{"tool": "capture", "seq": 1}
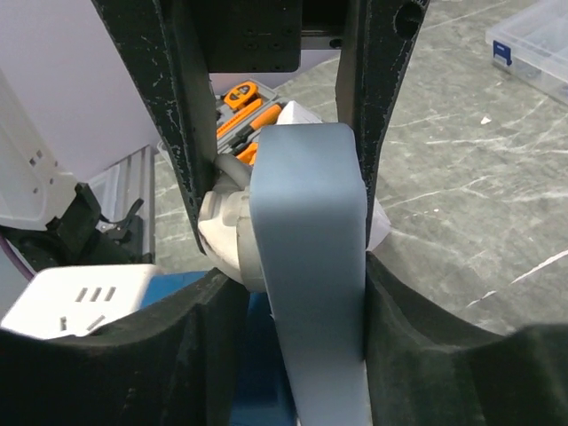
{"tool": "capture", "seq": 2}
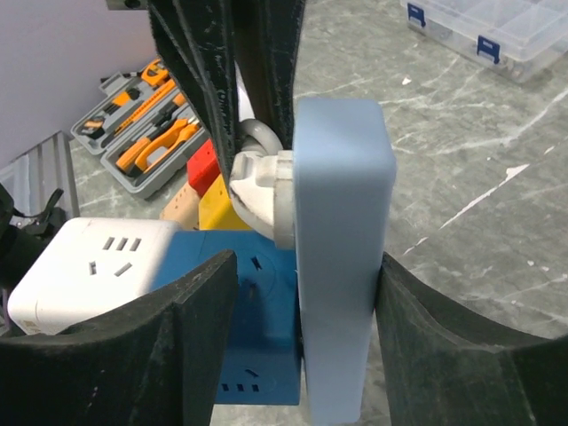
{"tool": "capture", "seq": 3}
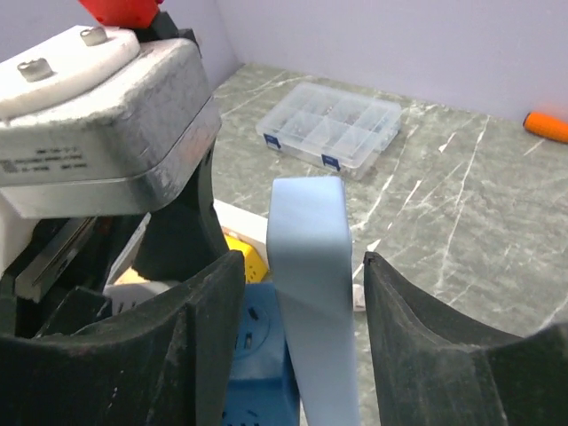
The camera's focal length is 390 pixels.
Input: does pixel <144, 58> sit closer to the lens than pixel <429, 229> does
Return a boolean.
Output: True
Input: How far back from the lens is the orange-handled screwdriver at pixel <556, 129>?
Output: About 19 inches.
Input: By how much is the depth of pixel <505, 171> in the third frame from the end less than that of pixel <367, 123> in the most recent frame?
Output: 8 inches.
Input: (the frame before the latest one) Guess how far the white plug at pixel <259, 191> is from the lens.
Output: About 5 inches.
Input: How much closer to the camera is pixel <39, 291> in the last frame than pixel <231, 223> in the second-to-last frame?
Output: 6 inches.
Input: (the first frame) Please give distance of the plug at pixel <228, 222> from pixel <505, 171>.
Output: About 14 inches.
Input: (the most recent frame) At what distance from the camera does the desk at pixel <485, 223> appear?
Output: About 18 inches.
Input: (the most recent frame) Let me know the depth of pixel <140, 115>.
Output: About 3 inches.
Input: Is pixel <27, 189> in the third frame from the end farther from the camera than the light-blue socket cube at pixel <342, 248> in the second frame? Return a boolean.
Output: True
